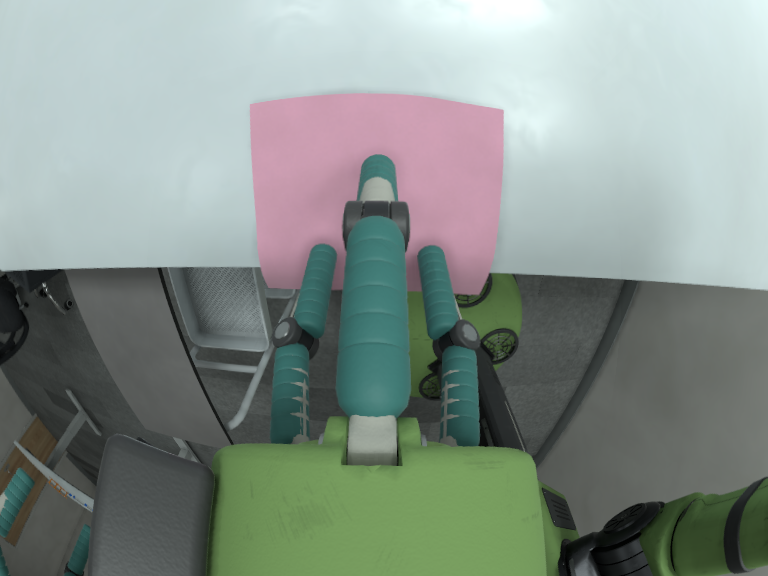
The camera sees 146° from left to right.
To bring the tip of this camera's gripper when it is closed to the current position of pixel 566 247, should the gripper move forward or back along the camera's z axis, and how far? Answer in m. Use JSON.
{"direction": "forward", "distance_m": 0.037}

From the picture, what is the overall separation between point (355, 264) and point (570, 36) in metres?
0.185

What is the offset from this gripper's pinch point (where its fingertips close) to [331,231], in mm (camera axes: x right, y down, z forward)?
(-26, -12, 30)

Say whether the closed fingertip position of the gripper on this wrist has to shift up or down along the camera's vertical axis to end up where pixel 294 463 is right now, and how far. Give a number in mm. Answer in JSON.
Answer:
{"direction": "down", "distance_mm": 45}

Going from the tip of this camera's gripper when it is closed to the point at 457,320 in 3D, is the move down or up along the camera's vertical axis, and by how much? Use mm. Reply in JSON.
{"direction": "down", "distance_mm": 32}

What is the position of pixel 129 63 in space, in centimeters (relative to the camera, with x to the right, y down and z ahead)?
(-16.1, -14.2, 10.3)

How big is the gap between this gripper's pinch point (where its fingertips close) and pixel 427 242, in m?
0.043

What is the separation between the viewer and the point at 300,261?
0.167 m

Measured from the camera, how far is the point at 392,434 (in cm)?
4.5

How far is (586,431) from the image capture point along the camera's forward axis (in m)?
1.181

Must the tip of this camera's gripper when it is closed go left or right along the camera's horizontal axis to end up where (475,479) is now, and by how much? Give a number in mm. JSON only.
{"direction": "right", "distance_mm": 17}

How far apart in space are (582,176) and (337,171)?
0.144 m

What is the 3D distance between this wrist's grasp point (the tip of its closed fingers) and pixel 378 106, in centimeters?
7.1

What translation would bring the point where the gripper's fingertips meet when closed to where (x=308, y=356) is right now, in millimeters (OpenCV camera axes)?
(-27, 46, -17)

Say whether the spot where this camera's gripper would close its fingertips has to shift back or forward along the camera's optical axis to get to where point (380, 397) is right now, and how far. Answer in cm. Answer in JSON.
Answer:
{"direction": "back", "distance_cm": 8.4}

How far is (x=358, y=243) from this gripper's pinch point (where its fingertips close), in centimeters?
6.8

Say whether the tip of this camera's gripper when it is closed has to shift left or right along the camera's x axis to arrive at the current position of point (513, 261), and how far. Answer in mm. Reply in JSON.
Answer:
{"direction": "right", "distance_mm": 82}

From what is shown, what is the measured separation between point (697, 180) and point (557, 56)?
165mm

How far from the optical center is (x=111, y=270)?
291mm

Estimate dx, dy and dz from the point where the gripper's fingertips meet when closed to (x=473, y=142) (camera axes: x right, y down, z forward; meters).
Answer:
(0.049, -0.056, 0.008)
